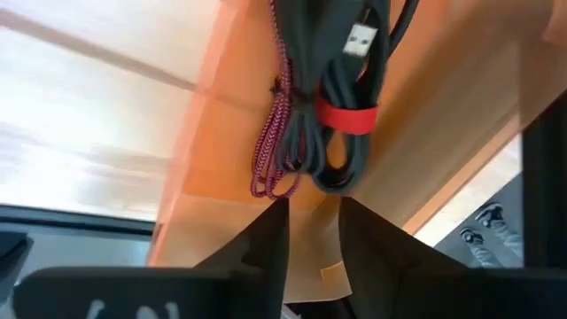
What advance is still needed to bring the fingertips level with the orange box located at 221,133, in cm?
6.8
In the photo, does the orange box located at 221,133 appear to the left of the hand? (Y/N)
Y
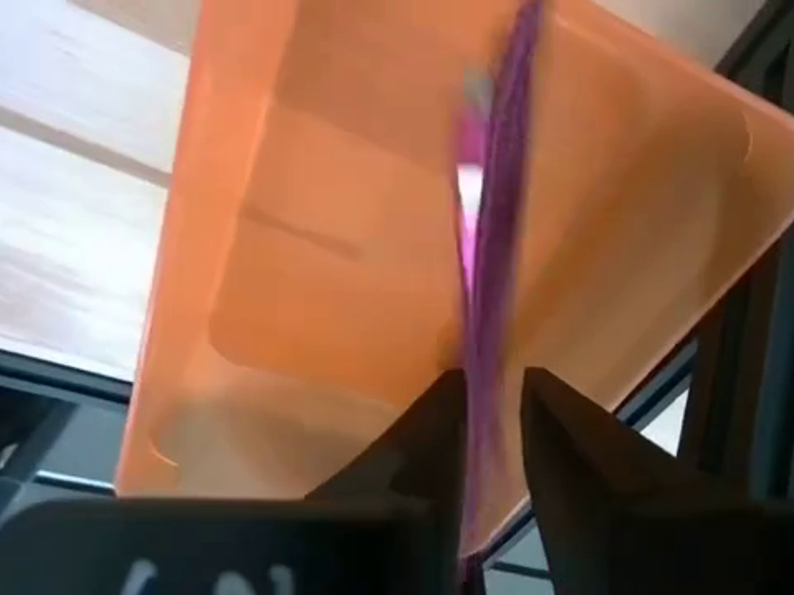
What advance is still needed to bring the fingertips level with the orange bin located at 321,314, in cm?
10.8
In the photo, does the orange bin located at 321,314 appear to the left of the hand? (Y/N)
Y
